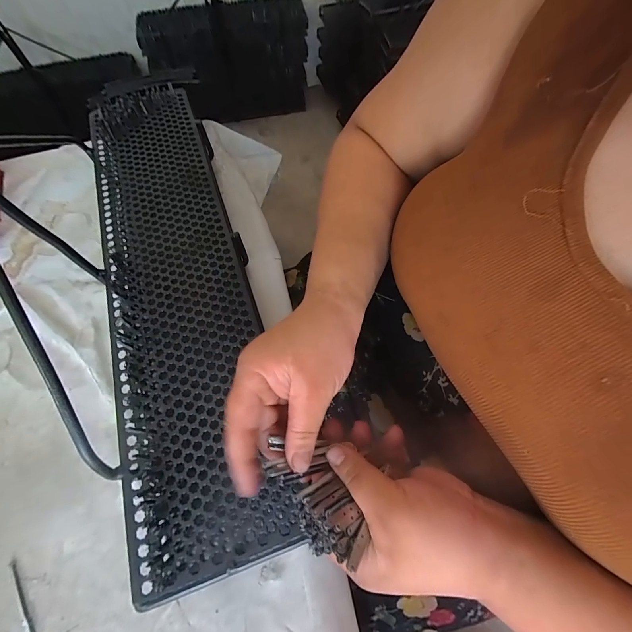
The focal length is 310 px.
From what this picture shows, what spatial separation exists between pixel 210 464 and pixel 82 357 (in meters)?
0.227

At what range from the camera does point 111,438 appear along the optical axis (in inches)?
13.03

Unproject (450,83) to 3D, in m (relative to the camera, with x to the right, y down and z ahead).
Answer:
(0.100, -0.173, 0.232)

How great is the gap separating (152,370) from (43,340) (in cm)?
20.3

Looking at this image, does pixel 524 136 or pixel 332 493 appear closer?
pixel 524 136

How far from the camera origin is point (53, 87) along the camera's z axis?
119.4cm

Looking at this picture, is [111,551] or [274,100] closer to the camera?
[111,551]

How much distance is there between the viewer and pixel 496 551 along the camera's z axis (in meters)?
0.179

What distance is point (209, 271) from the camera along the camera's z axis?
0.342 m

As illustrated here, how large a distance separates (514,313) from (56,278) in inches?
20.66

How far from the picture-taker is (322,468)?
0.729 ft

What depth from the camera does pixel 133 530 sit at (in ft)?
0.798

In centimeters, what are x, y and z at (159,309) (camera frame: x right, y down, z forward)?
(-16.2, -0.6, 32.3)

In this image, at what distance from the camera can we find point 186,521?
24.6cm

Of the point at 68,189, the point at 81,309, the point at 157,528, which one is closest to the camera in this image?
the point at 157,528

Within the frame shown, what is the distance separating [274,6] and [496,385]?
1.568 meters

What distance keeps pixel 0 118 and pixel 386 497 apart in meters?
1.841

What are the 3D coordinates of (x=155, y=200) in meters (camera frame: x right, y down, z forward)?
(-0.198, -0.142, 0.384)

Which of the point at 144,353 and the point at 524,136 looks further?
the point at 144,353

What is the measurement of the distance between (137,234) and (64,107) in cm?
145.6

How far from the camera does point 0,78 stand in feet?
3.612

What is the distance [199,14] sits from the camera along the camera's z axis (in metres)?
1.107

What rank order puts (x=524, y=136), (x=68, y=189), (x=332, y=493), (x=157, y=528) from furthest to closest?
1. (x=68, y=189)
2. (x=157, y=528)
3. (x=332, y=493)
4. (x=524, y=136)
